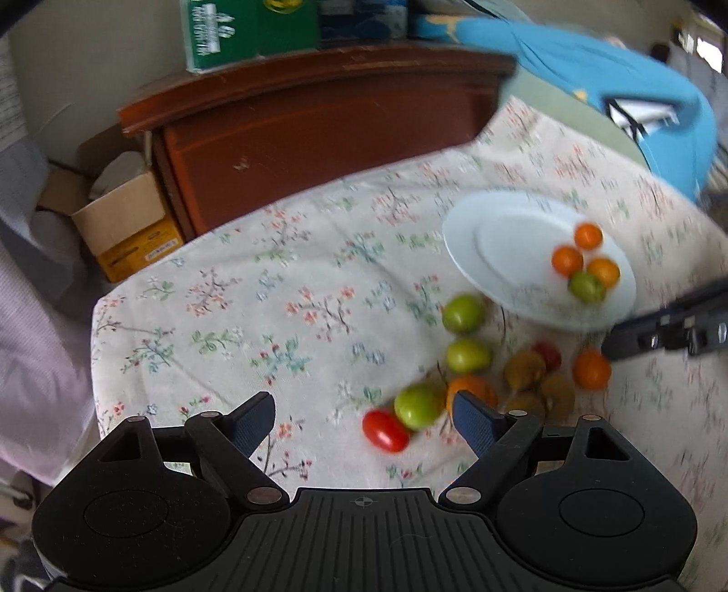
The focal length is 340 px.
Tell me the distance from the viewpoint to the green fruit at x=418, y=405.
A: 11.2 centimeters B: 18.2 centimeters
Answer: B
How far does the surface at x=356, y=430 lie from the point of view of this shot?
A: 19.9 centimeters B: 30.2 centimeters
Answer: A
Distance of the red tomato at x=385, y=431 from the lens?
A: 10.0 centimeters B: 33.3 centimeters C: 18.3 centimeters
Answer: C
the surface at x=227, y=395 vs the surface at x=484, y=191, which is further away
A: the surface at x=484, y=191 B: the surface at x=227, y=395
Answer: A
What's the z-distance of the surface at x=583, y=143 from the camera?
A: 32.7 centimeters B: 48.4 centimeters
Answer: A
How far back is the surface at x=419, y=101 relative to the surface at x=487, y=336, as seen by the camera?
A: 19.4 centimeters B: 35.6 centimeters C: 10.5 centimeters D: 5.7 centimeters
Answer: C
